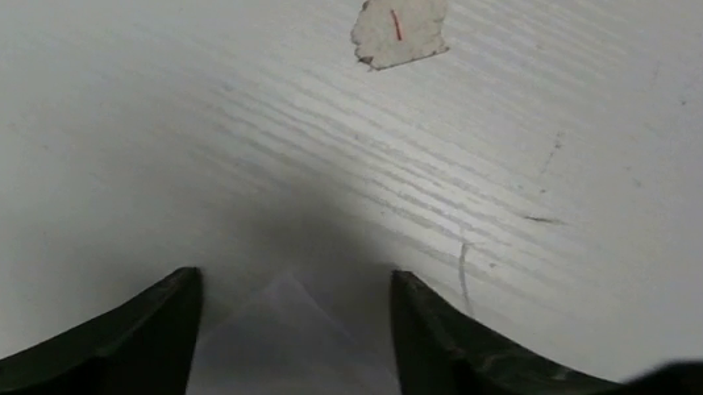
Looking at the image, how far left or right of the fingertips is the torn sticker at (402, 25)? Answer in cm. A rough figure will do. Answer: 3cm right
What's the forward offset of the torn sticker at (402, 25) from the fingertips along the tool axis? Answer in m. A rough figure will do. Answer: 0.06m
